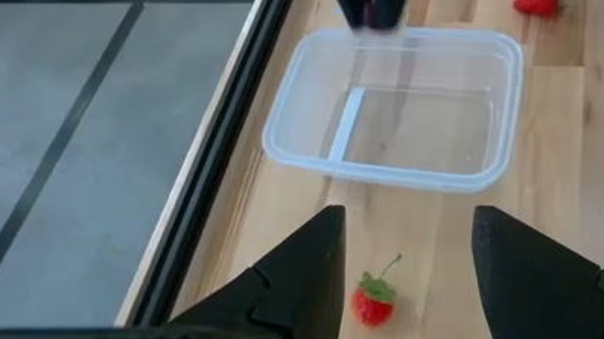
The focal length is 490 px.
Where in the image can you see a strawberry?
(370, 301)

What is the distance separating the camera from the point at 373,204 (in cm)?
36.0

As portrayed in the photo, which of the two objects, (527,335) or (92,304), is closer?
(527,335)

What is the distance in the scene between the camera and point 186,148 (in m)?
1.641

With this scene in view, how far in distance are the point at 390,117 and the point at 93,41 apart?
199.2cm

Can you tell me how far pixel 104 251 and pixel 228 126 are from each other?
128.3cm

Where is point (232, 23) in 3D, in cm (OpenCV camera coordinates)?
(-25.4, -54.4, 186.1)

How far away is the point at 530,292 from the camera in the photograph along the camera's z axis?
0.075 m

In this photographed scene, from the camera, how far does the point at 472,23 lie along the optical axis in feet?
1.314

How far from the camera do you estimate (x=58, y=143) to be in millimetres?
1876

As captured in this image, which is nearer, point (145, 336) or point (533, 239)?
point (145, 336)

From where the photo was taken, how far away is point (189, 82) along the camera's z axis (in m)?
1.789

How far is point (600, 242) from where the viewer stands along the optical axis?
289 millimetres

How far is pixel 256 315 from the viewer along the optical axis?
0.063m

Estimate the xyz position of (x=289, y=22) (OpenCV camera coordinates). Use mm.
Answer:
(-11, -144, 479)

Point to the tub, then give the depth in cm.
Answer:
(400, 110), 38.8 cm

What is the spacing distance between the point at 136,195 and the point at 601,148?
1501 millimetres

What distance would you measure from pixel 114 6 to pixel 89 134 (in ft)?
2.144
